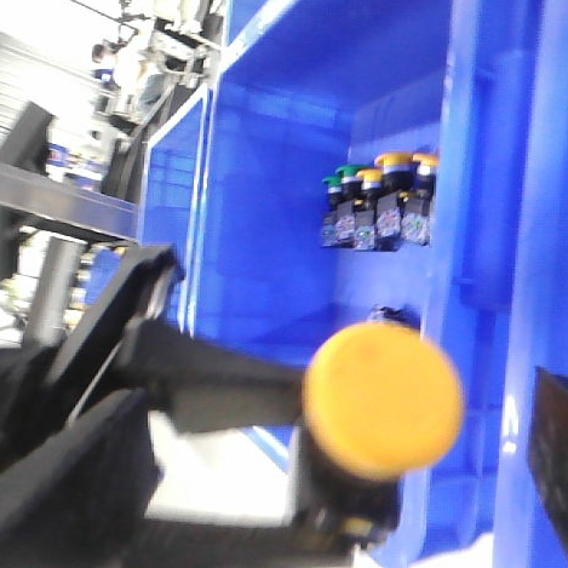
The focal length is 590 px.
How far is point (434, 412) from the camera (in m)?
0.138
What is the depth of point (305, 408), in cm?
18.3
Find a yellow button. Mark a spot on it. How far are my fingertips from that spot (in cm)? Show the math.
Where the fingertips would meet: pixel (339, 426), depth ~ 11.7 cm
Yellow button: pixel (384, 395), depth ~ 13.9 cm
Ahead = object depth - fingertip depth = 13.9 - 11.7 = 2.2 cm
Right of the fingertips ~ 1.1 cm
Down from the fingertips ~ -0.1 cm
Straight-line distance = sqrt(ahead**2 + right**2 + down**2) = sqrt(2.2**2 + 1.1**2 + (-0.1)**2) = 2.5 cm
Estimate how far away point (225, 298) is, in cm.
61.9
